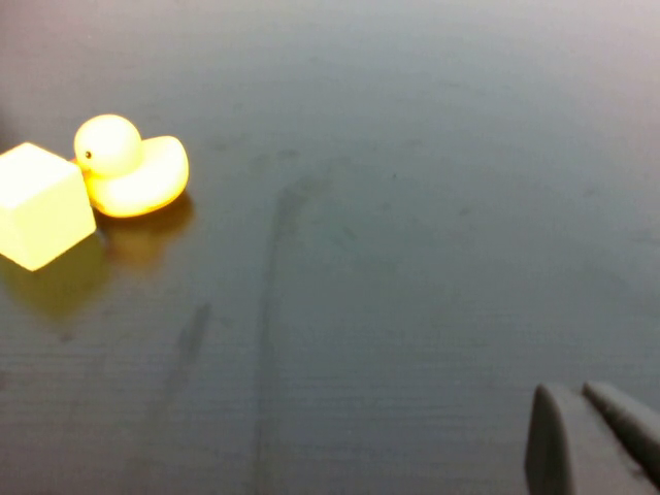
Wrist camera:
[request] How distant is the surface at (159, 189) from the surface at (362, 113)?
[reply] about 17.3 cm
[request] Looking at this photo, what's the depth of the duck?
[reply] about 34.3 cm
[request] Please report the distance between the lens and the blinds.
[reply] I don't see any blinds in this image.
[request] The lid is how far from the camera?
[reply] I can't spot any lid.
